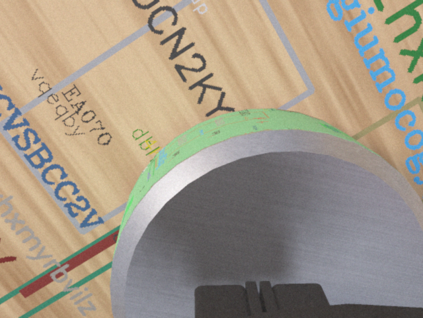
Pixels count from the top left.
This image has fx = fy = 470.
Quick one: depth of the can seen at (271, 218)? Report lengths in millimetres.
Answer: 110 mm
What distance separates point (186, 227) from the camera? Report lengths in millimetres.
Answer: 109 mm
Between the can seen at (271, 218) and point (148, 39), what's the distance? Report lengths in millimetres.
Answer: 60 mm
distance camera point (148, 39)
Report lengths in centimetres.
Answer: 13.0 cm
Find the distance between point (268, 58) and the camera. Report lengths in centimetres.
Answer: 13.4 cm
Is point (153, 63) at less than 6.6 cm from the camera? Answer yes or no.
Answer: No
